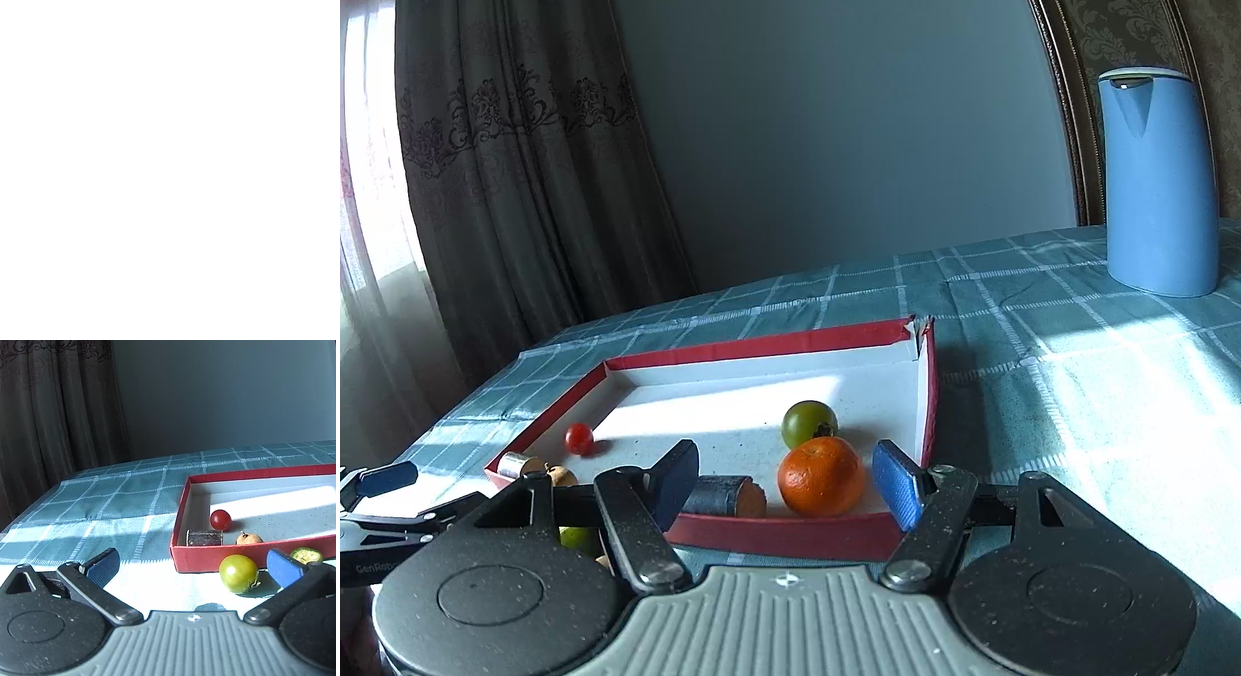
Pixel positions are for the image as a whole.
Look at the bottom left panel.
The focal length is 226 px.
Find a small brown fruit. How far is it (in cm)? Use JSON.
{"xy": [248, 538], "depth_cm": 21.0}
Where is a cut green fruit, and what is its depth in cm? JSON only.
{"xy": [305, 555], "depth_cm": 17.4}
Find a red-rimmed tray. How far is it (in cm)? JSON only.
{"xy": [260, 473], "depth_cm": 35.5}
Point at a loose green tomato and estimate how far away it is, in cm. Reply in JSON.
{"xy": [239, 574], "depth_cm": 16.7}
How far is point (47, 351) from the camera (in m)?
0.61
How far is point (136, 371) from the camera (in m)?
1.12
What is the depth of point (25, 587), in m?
0.07
